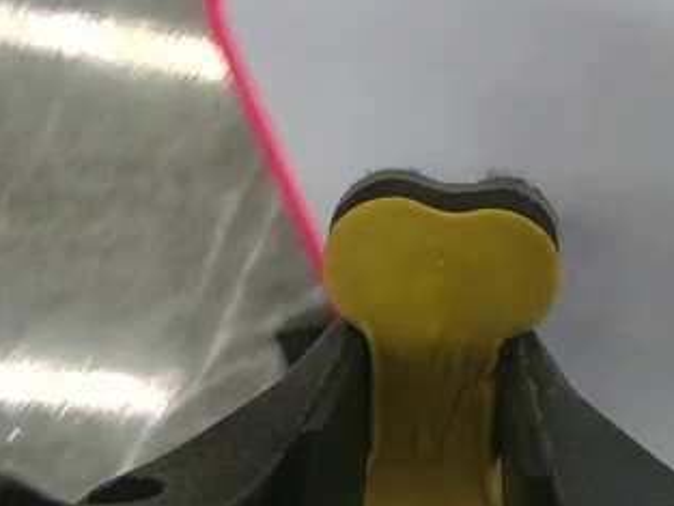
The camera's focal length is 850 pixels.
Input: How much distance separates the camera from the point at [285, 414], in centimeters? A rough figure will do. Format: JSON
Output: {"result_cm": 10}
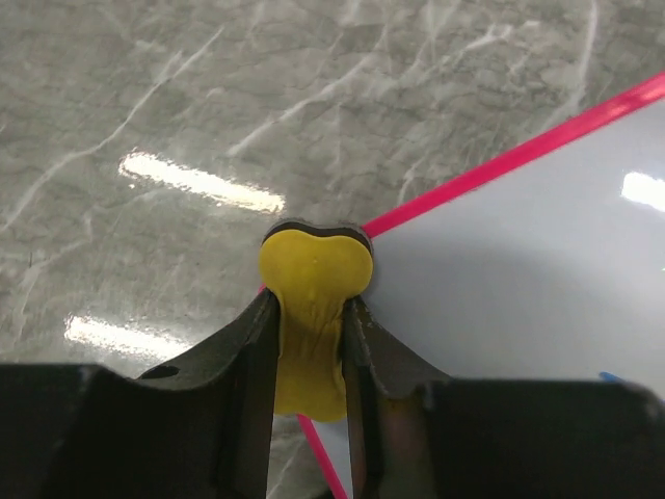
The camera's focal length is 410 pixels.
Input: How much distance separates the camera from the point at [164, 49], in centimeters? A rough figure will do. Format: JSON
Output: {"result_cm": 18}
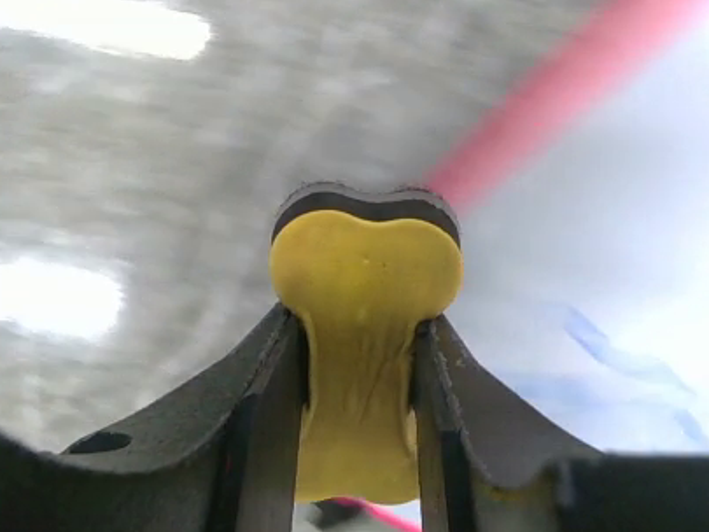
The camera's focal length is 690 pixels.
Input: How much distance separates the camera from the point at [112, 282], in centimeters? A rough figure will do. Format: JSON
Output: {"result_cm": 30}
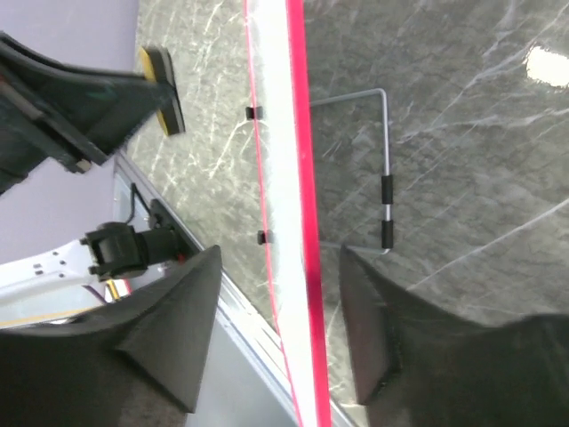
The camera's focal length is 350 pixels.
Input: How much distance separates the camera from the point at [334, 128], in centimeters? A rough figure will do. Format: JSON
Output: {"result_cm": 35}
